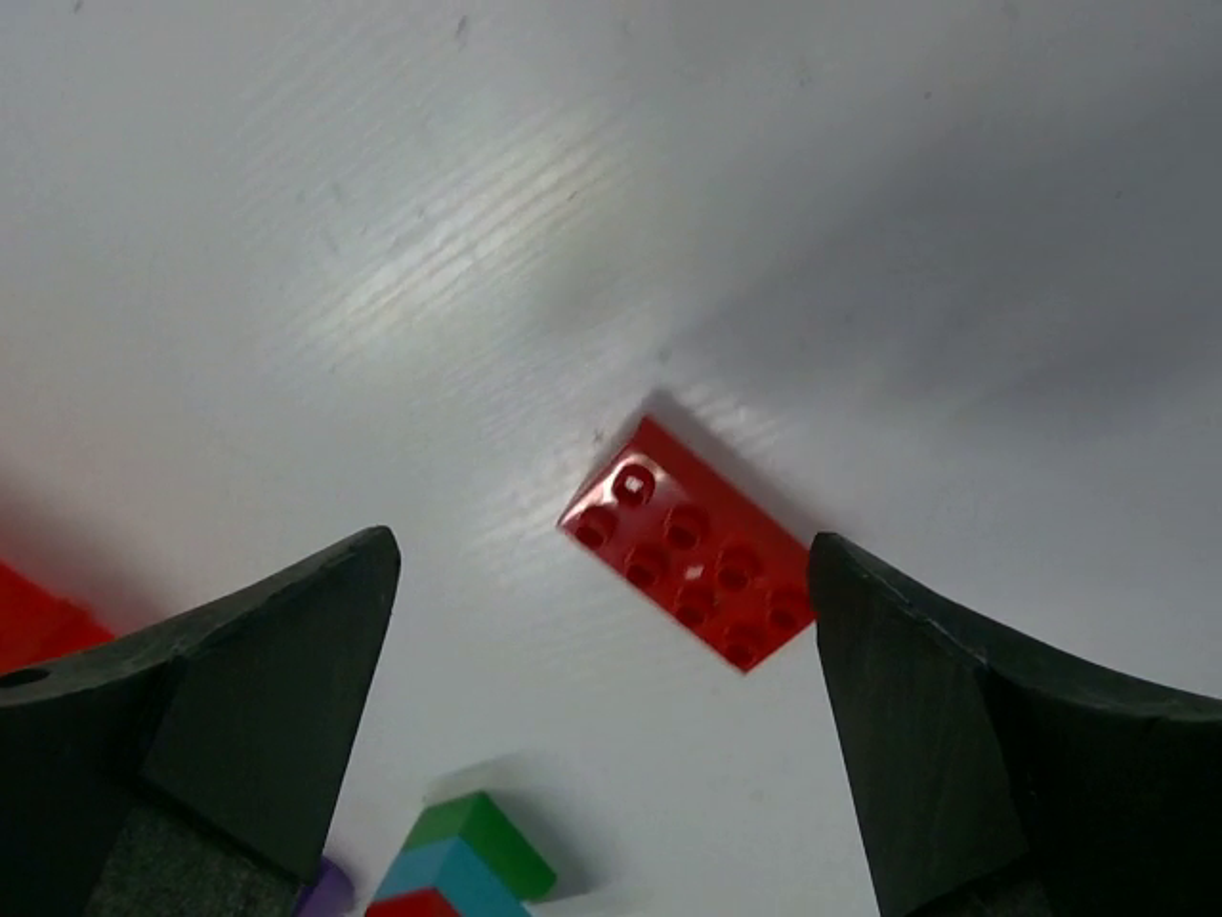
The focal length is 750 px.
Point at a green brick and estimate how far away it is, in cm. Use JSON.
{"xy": [472, 820], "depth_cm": 25.8}
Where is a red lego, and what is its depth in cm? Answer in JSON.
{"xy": [663, 520], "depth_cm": 17.8}
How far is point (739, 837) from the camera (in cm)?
24.3
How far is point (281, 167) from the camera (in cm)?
18.3
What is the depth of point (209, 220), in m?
0.194
